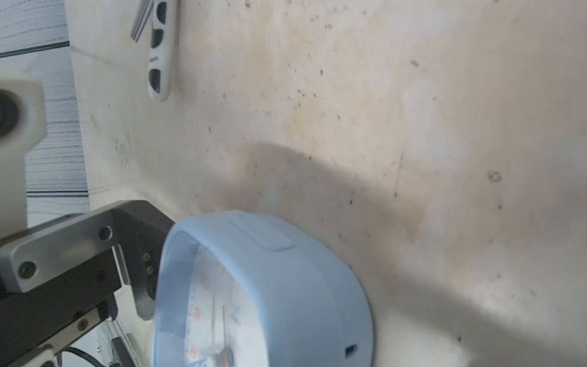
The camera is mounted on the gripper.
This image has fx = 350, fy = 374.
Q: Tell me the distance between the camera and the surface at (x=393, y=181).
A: 10.0 cm
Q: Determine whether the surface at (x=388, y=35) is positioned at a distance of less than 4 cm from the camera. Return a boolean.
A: False
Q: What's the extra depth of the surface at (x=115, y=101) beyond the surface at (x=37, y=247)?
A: 19.9 cm
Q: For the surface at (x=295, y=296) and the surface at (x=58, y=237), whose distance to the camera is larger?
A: The surface at (x=58, y=237)
